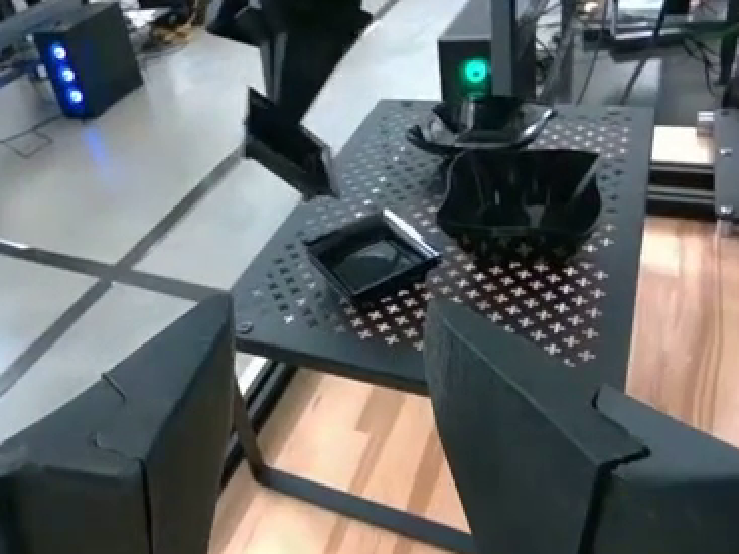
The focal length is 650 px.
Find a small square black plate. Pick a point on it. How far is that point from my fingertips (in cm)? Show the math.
Where the fingertips would meet: pixel (342, 333), depth ≈ 11.0 cm
Small square black plate: pixel (373, 256), depth ≈ 39.2 cm
Ahead = object depth - fingertip depth = 39.2 - 11.0 = 28.2 cm
Right of the fingertips ≈ 4.5 cm
Down from the fingertips ≈ 0.3 cm
Total distance = √(ahead² + right² + down²) = √(28.2² + 4.5² + 0.3²) = 28.6 cm
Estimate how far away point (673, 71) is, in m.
2.654
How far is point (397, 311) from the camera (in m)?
0.371
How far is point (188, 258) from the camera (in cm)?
224.8
